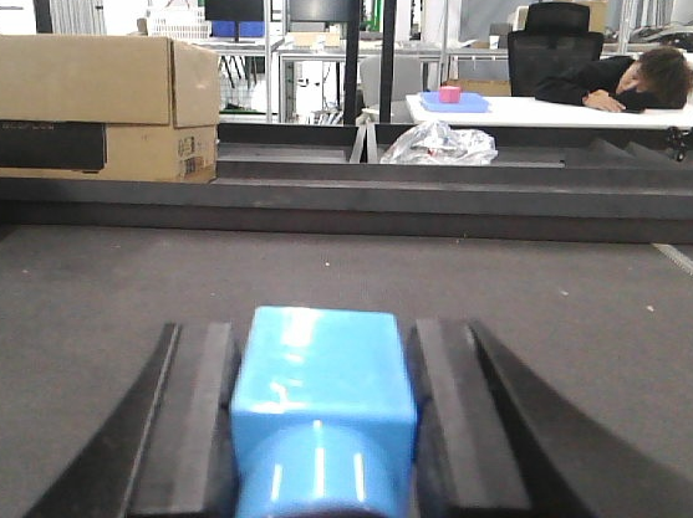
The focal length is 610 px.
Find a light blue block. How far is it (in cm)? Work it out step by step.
Location: (321, 381)
Opposite edges: (232, 411), (417, 411)
Apparent span = 417 − 232 = 185 px
Real span ≈ 2.6 cm
Depth = focal length × real span ÷ apparent span = 610 × 2.6 ÷ 185 = 8.6 cm
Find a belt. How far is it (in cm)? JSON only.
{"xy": [71, 295], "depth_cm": 74.7}
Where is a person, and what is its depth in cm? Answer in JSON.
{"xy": [620, 78], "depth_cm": 226.7}
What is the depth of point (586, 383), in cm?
58.4
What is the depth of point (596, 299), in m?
0.743
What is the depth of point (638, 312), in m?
0.714
